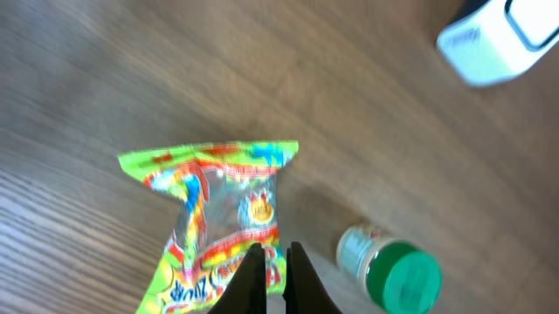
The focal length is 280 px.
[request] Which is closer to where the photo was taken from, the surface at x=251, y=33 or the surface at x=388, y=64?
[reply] surface at x=251, y=33
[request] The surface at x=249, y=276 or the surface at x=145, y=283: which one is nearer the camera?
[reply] surface at x=249, y=276
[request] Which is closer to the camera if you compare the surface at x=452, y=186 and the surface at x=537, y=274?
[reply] surface at x=452, y=186
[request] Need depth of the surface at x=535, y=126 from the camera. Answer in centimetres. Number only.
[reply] 40.3
